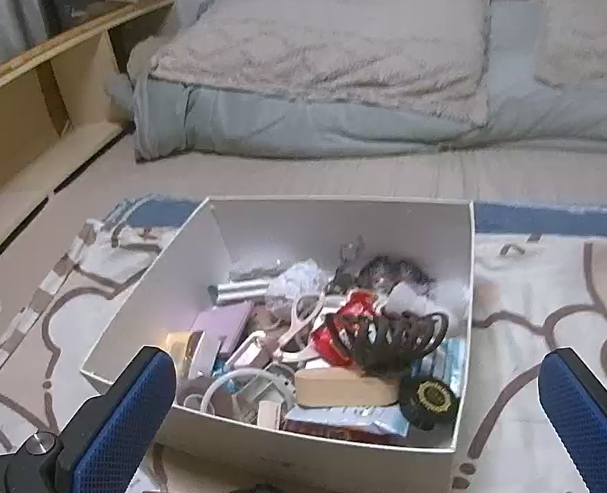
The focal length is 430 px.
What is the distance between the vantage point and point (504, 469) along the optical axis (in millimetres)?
292

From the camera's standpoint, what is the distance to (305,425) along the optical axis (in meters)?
0.325

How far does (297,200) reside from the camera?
0.466 metres

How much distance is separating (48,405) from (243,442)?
300 millimetres

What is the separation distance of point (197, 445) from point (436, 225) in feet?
1.027

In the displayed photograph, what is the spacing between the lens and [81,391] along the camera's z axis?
440 millimetres

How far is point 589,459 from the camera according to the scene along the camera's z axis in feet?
0.233

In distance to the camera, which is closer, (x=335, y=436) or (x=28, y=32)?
(x=335, y=436)

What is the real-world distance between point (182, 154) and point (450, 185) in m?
0.558

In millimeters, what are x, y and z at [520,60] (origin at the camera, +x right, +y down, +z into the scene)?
(428, -376, 725)

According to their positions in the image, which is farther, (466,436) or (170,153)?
(170,153)

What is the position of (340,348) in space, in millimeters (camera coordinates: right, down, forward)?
(30, 85, 351)

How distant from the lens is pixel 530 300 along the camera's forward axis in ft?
1.366

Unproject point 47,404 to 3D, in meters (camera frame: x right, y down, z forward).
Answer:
(-0.310, 0.187, 0.423)

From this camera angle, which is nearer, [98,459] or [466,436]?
[98,459]

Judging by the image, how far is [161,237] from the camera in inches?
23.60

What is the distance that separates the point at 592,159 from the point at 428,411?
0.596 meters

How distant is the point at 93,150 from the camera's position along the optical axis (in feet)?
3.118

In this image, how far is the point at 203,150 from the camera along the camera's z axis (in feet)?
2.886

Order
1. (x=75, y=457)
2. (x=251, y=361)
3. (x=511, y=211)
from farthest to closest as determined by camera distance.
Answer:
1. (x=511, y=211)
2. (x=251, y=361)
3. (x=75, y=457)

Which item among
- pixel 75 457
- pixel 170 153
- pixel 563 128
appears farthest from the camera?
pixel 170 153

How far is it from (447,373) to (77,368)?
42.4cm

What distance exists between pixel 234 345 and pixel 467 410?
0.228 m
